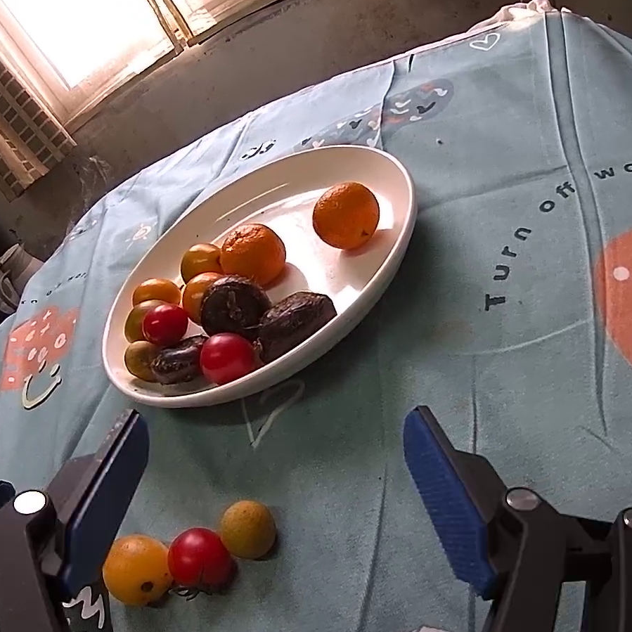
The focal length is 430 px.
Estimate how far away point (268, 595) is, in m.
0.157
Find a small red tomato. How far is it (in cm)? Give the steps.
Pixel: (228, 356)
Opposite edges: (200, 365), (253, 348)
Size in the image = sqrt((253 - 200)^2 + (365 - 348)^2) = 56 px
Actual size: about 3.2 cm
Depth = focal length * actual size / size in the image = 430 * 3.2 / 56 = 24.6 cm
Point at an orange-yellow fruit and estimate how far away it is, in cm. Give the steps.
Pixel: (345, 216)
Opposite edges: (322, 240), (371, 191)
Size in the image = sqrt((371 - 322)^2 + (240 - 191)^2) = 69 px
Actual size: about 4.4 cm
Depth = focal length * actual size / size in the image = 430 * 4.4 / 69 = 27.4 cm
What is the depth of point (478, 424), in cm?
16.2
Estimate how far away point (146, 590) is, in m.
0.167
